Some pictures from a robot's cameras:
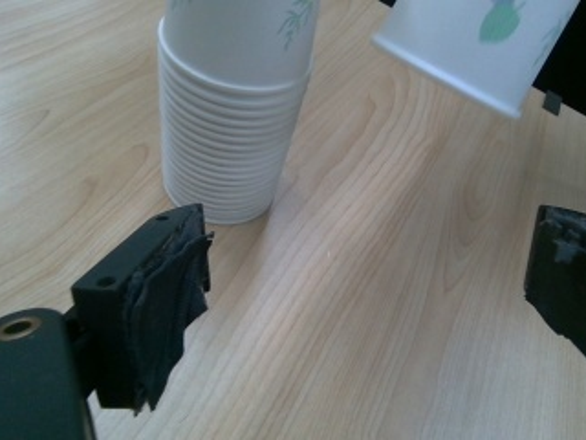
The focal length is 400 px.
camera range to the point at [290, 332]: 21.8cm
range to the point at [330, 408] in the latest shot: 19.9cm
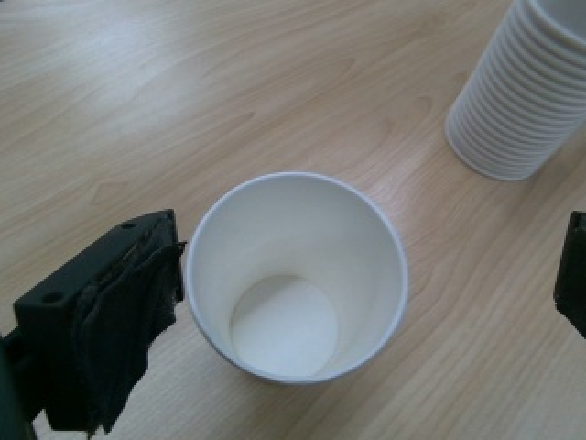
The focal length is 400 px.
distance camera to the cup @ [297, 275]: 21.2cm
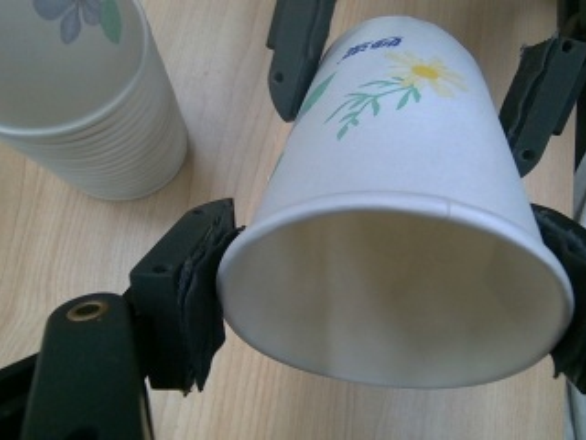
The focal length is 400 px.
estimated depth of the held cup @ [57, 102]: 12.9cm
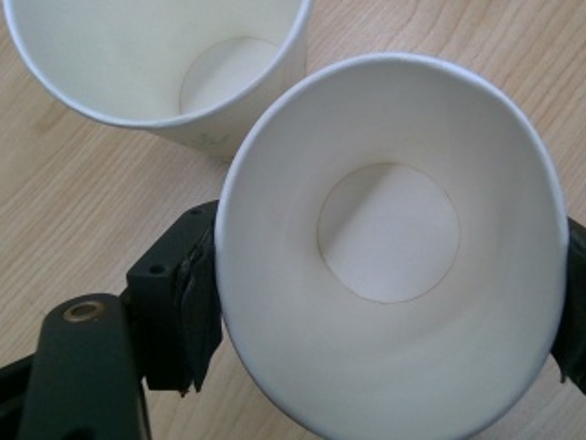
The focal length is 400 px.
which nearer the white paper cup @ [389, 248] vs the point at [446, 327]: The point at [446, 327]
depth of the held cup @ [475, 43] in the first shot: 12.8cm
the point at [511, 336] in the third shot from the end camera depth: 20.3cm
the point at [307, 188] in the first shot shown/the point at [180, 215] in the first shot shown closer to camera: The point at [180, 215] in the first shot shown
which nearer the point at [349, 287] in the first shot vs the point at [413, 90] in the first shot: The point at [349, 287] in the first shot
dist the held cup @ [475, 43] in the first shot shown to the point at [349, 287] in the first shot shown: 15.5cm
